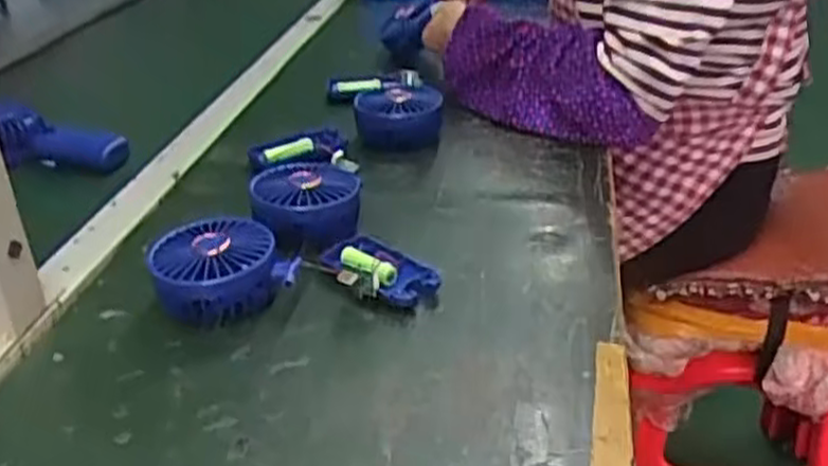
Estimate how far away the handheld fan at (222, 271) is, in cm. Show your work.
Endpoints: (147, 266), (299, 266)
Real span ~ 10.5 cm
Span in pixels = 299 - 147 = 152 px
Focal length ~ 840 px
Depth = focal length * real span / span in pixels = 840 * 10.5 / 152 = 58.0 cm
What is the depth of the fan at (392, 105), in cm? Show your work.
Endpoints: (327, 100), (443, 100)
Real span ~ 11.8 cm
Span in pixels = 443 - 327 = 116 px
Depth = focal length * real span / span in pixels = 840 * 11.8 / 116 = 85.4 cm
